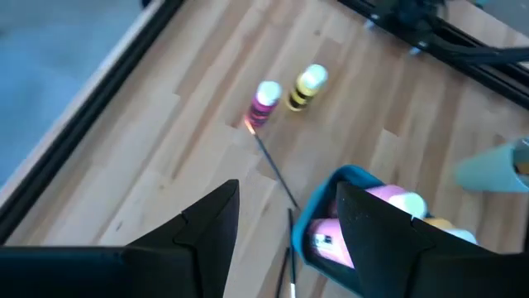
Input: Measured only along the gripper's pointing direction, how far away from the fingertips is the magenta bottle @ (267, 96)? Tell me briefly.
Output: Still 243 mm.
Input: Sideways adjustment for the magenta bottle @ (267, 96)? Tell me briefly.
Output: About 9 mm to the left.
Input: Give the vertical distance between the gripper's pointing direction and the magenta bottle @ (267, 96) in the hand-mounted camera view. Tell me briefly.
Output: Nudge it 5 mm up.
